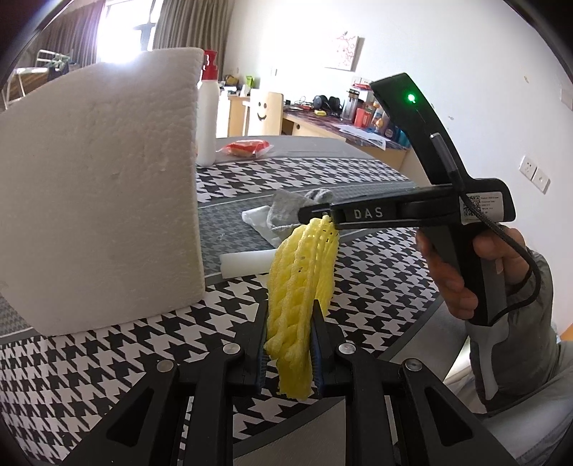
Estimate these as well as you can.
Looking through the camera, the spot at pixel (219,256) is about 19 centimeters away.
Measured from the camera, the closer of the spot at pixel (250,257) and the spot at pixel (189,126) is the spot at pixel (189,126).
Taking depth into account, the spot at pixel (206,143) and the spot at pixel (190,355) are 30 centimeters apart.
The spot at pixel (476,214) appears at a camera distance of 8 centimeters.
